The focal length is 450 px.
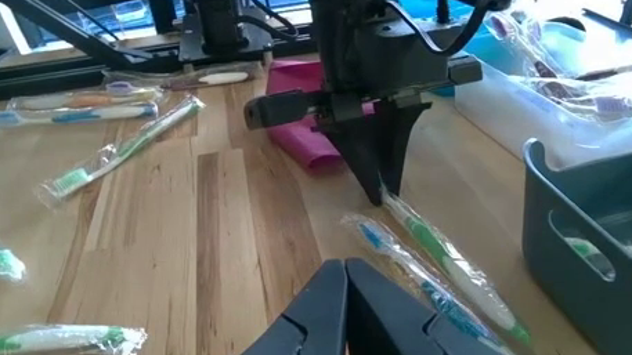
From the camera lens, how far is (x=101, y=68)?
1.926 feet

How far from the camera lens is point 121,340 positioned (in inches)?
10.38

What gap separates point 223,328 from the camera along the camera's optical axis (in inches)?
10.61

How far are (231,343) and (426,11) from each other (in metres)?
0.516

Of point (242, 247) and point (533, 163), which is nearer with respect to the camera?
point (533, 163)

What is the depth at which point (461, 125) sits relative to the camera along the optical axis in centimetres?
44.6

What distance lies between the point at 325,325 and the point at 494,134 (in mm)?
398

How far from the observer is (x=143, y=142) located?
45.6cm

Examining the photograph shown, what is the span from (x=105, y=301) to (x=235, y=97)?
303 mm

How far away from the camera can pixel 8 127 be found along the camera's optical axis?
509 millimetres

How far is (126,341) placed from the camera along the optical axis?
0.263 m

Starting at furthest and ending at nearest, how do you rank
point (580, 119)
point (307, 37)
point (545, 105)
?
point (307, 37) > point (545, 105) > point (580, 119)

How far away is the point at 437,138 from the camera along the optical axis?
43.0 cm

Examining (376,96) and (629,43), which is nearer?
(376,96)

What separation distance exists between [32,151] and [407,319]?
50.1cm

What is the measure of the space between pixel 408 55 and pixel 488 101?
19.0cm

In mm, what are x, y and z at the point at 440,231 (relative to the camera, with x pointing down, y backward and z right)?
(39, -327, 91)

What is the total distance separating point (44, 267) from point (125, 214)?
70 mm

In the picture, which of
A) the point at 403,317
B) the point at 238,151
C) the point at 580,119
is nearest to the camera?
the point at 403,317

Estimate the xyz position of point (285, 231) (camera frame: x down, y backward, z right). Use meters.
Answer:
(0.041, -0.338, -0.023)

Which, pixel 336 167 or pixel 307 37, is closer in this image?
pixel 336 167

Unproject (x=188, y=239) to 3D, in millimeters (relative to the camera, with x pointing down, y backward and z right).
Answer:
(47, -336, -96)

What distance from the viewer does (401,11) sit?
0.954 ft
